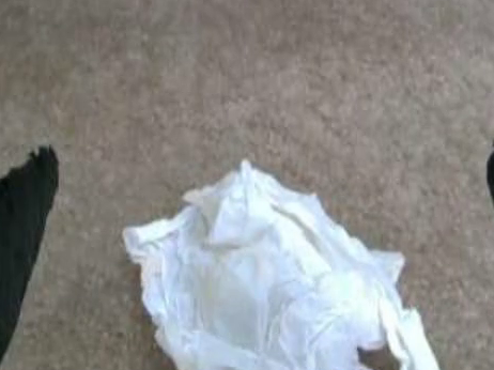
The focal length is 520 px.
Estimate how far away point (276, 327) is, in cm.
19.0
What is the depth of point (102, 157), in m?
0.251
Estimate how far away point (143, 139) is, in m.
0.260
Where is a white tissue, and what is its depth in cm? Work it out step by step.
Position in the image: (273, 297)
Edges: (157, 342), (404, 260)
Size in pixels = sqrt((404 - 157)^2 + (342 - 260)^2) = 260 px
Physical size ≈ 10.5 cm
Depth = focal length * physical size / size in pixels = 520 * 10.5 / 260 = 21.0 cm
